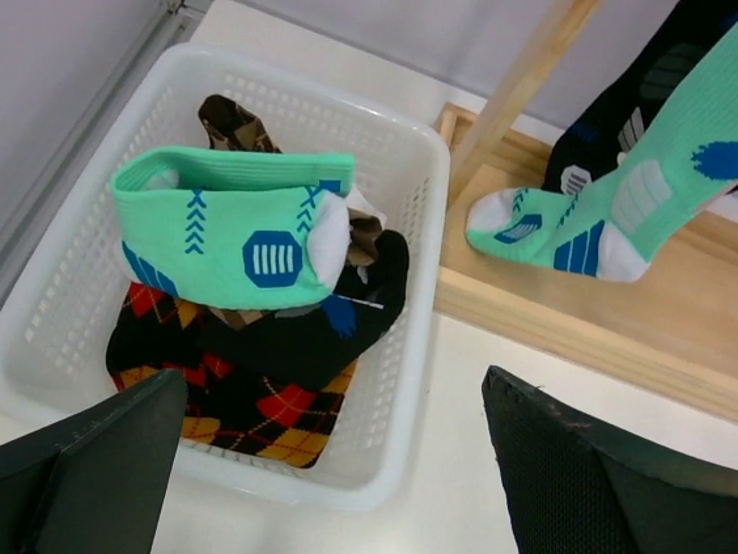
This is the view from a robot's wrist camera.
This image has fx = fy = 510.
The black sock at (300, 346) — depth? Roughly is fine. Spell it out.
Forty centimetres
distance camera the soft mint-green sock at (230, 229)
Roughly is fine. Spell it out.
Thirty-seven centimetres
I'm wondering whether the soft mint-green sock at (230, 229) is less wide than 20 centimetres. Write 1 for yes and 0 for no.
1
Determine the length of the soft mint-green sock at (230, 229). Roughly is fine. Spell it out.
Seventeen centimetres
